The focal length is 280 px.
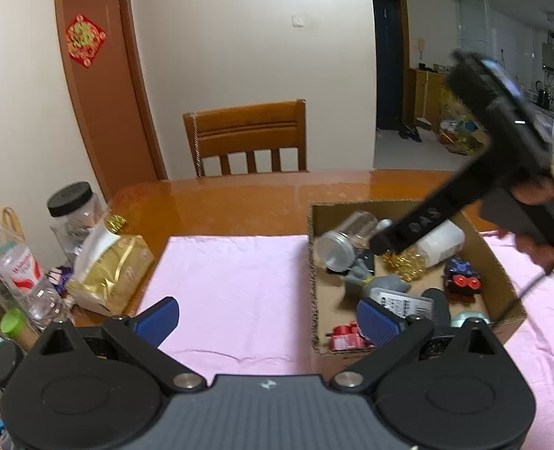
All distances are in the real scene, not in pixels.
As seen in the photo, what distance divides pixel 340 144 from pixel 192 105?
3.928ft

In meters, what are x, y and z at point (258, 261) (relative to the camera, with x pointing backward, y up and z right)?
(-0.416, -0.055, -0.028)

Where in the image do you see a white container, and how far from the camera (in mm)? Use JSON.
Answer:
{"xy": [440, 241], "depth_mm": 334}

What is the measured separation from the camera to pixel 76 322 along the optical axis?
12.86 inches

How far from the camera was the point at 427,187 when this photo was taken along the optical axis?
0.569 meters

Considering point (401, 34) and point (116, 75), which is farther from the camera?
point (401, 34)

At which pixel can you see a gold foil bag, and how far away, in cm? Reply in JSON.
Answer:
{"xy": [112, 266], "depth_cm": 34.4}

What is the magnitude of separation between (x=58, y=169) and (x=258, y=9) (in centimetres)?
161.3

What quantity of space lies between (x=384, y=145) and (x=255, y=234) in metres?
2.804

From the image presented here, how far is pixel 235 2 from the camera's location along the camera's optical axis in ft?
4.702

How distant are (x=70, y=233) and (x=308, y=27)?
191.7 cm

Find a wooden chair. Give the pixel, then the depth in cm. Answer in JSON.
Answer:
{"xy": [245, 134], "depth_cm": 82.3}

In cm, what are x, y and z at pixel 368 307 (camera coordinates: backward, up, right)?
(-12.3, -3.9, 4.4)

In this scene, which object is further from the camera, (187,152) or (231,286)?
(187,152)

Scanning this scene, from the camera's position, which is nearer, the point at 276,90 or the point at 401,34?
the point at 276,90

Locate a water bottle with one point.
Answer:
(17, 266)

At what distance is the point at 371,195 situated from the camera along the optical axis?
0.551 m

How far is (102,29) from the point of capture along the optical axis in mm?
1234

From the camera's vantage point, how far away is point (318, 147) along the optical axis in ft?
6.918

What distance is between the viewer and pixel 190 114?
779 mm

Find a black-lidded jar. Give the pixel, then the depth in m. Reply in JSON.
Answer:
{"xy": [73, 208], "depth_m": 0.357}

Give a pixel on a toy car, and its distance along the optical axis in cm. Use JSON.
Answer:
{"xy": [462, 277], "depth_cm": 28.9}

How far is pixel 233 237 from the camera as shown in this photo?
46.6cm
